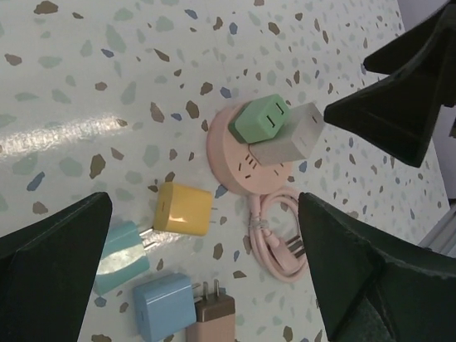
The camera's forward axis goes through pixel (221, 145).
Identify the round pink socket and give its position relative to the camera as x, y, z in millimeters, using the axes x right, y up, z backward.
[15, -24, -317]
